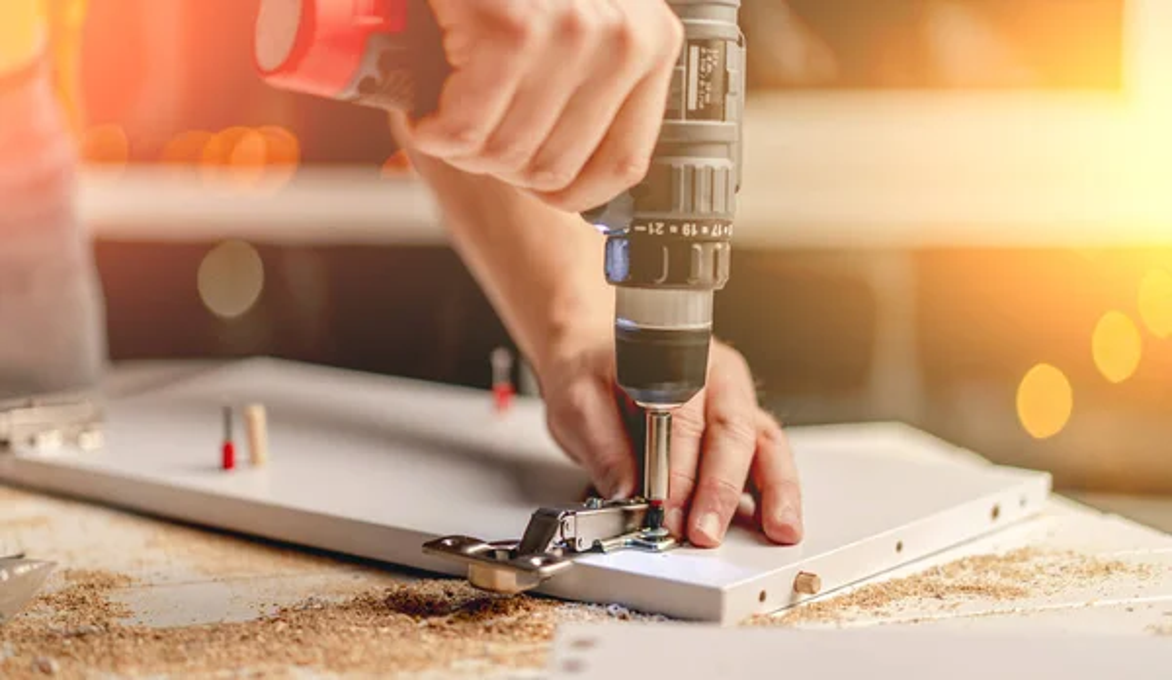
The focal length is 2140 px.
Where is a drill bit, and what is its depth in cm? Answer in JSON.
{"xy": [657, 466], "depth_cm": 97.1}
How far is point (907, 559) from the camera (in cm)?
102.0
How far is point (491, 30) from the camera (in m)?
0.834
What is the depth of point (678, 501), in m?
0.989
